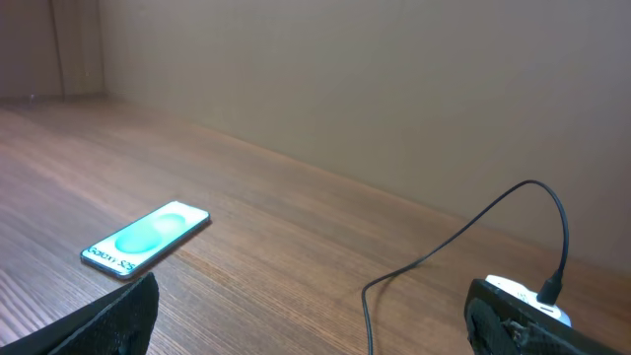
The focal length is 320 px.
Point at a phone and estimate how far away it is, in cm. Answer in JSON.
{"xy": [123, 252], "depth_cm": 35.2}
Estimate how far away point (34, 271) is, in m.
0.318
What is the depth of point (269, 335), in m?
0.297
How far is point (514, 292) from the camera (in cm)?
36.7
